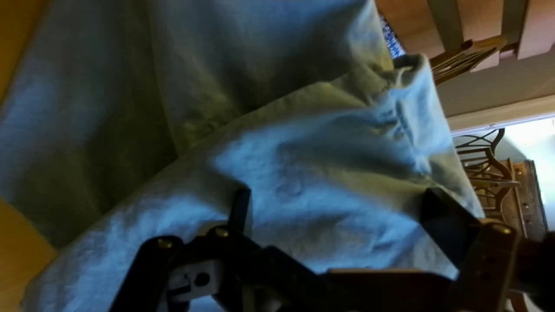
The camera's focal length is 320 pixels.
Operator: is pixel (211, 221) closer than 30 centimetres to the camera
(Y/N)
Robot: Y.
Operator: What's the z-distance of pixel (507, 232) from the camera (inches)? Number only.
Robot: 4.5
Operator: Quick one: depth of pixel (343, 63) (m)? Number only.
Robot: 0.149
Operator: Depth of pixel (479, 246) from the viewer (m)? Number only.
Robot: 0.099
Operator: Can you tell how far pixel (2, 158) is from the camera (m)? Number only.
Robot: 0.208
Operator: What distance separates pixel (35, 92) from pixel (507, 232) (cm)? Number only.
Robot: 25.3
